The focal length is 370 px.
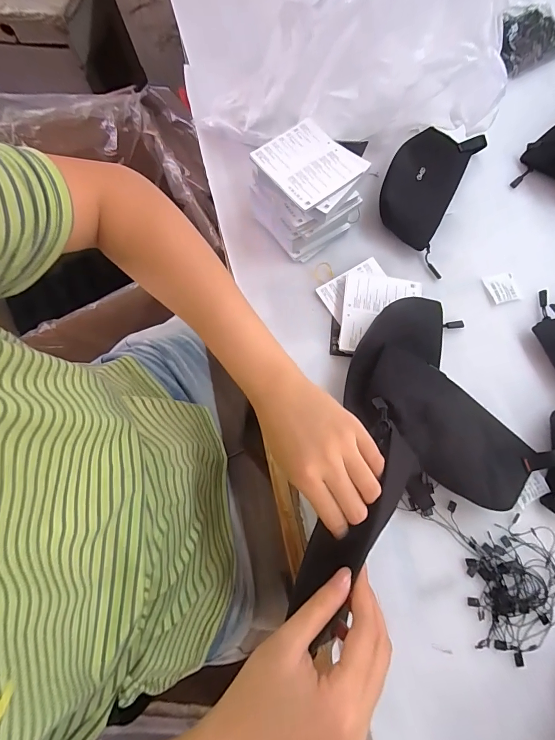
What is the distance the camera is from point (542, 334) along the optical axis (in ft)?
1.366

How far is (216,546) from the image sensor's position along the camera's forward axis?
0.422 m

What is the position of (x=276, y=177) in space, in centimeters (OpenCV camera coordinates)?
(0.1, -21.5, 39.3)

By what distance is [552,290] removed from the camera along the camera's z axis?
43.6 centimetres

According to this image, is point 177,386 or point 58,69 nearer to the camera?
point 177,386

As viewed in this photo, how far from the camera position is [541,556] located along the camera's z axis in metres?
0.370

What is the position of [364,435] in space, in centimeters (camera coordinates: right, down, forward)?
(7.0, 4.8, 29.0)

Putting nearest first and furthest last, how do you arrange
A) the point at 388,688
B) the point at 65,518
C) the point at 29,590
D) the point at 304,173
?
the point at 29,590 → the point at 65,518 → the point at 388,688 → the point at 304,173

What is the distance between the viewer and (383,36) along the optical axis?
379 mm

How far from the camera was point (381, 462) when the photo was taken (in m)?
0.283

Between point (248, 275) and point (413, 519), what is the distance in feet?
1.132

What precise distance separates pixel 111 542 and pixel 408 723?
289mm

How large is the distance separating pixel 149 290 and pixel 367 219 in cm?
30.5

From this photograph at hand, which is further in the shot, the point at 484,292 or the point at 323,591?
the point at 484,292

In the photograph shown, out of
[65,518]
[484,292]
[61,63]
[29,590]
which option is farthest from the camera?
[61,63]

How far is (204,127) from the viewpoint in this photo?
1.746ft

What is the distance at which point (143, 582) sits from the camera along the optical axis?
32.6 centimetres

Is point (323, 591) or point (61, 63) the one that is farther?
point (61, 63)

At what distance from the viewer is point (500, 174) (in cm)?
49.1

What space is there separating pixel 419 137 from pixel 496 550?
51.2 cm

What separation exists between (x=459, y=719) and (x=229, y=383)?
403 millimetres

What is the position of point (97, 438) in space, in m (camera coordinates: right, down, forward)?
(-0.135, 0.049, 0.308)

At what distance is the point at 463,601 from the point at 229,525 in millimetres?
249
